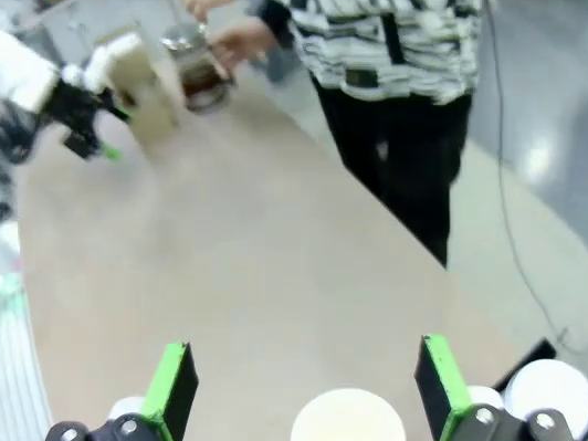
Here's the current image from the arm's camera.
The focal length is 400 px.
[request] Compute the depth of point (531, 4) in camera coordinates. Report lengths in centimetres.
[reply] Roughly 304.7 cm.
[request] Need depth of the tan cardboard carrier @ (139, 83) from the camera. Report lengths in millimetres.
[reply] Roughly 773 mm.
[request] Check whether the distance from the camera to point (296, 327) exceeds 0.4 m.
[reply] Yes.
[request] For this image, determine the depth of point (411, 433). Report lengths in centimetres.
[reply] Roughly 41.2 cm.
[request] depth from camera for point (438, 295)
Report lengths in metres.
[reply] Roughly 0.518 m.
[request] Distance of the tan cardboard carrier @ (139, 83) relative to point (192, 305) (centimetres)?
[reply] Roughly 49.9 cm.
